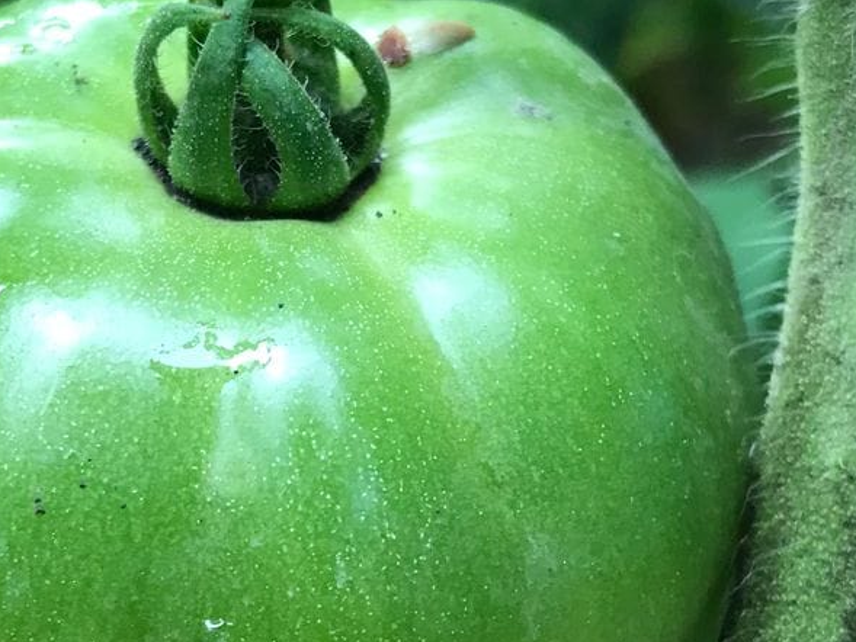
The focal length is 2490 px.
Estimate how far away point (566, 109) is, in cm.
19.9
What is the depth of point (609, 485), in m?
0.18
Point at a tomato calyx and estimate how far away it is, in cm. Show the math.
Pixel: (263, 99)
Edges: (154, 15), (361, 176)
Size in the image = sqrt((361 - 154)^2 + (176 - 15)^2) = 262 px
Actual size: about 2.0 cm
Distance = focal length * actual size / size in the image = 2490 * 2.0 / 262 = 19.0 cm
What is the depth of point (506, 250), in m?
0.18
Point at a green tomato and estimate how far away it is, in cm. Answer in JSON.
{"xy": [231, 450], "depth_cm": 17.1}
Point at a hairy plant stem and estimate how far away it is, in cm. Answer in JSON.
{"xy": [842, 416], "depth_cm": 18.2}
